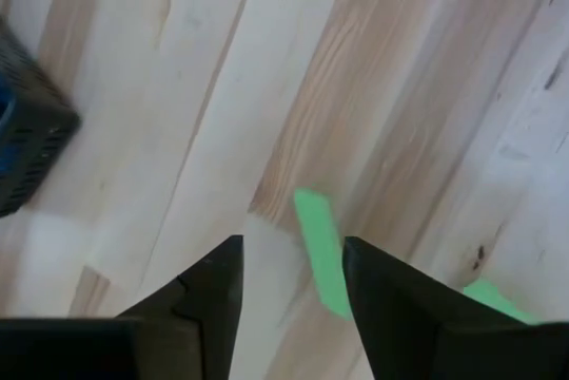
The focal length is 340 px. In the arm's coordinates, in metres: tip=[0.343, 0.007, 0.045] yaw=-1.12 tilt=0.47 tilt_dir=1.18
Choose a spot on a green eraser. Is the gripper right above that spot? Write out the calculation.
Green eraser: at (320, 239)
Spot straight below the gripper: (321, 229)
Error right in the image ≈ 0.000 m
Error up in the image ≈ -0.004 m
Image right, in the arm's axes = (cos(yaw), sin(yaw)) = (cos(-1.12), sin(-1.12)) = (0.436, -0.900)
Image up, in the arm's axes = (-sin(yaw), cos(yaw)) = (0.900, 0.436)
Move = error right × image right + error up × image up = 0.000 × (0.436, -0.900) + (-0.004) × (0.900, 0.436) = (-0.004, -0.002) m
Goal = tip + move = (0.343, 0.007) + (-0.004, -0.002) = (0.339, 0.005) m
Distance to move = √((-0.004)² + (-0.002)²) = 0.004 m
Lined up (within 0.02 m)? 0.004 < 0.02, so yes
